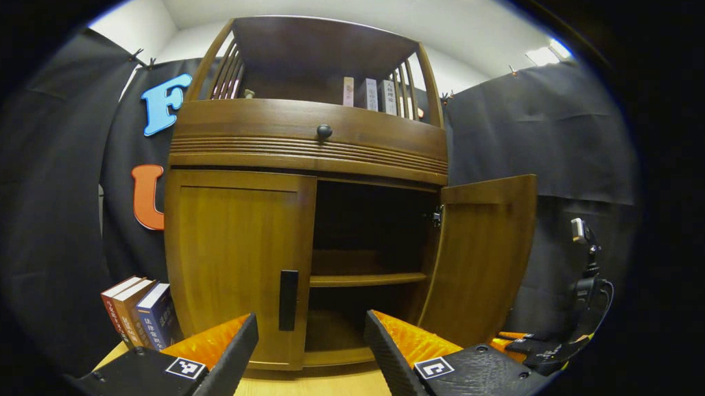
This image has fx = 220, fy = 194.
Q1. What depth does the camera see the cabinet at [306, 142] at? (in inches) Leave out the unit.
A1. 13.6

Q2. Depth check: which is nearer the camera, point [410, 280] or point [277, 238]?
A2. point [277, 238]

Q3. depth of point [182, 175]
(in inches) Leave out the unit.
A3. 11.0

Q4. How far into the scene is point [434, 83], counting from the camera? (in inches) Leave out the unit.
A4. 17.8

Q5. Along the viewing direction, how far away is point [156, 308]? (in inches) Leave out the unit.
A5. 10.3

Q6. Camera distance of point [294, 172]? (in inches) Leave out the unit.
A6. 13.7

